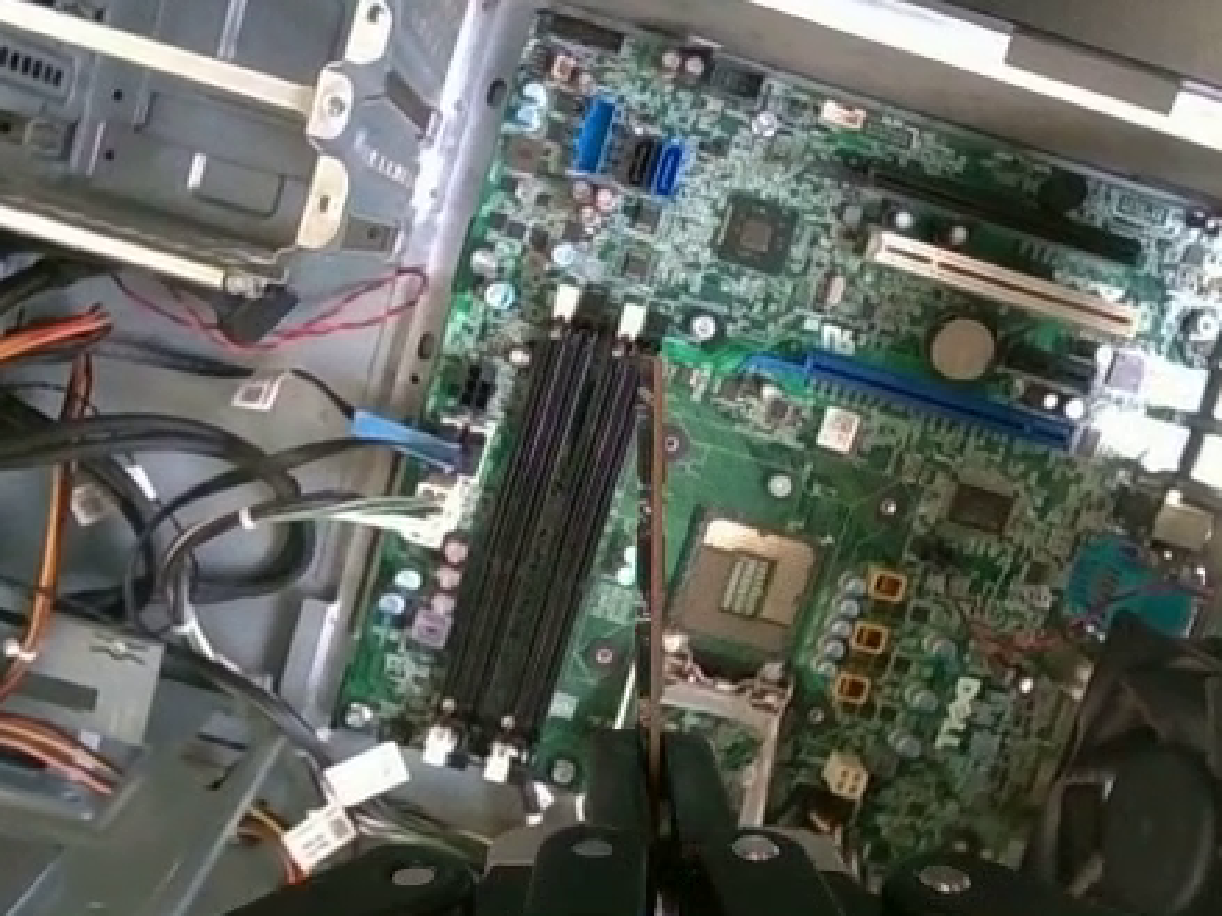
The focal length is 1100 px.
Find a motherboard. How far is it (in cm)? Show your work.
Position in the image: (936, 335)
Endpoints: (435, 366), (1147, 568)
Span in pixels = √((1147 − 435)² + (568 − 366)²) = 740 px
Real span ≈ 24.1 cm
Depth = focal length × real span / span in pixels = 1100 × 24.1 / 740 = 35.8 cm
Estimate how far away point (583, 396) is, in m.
0.350
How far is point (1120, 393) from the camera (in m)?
0.358
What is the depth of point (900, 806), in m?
0.376
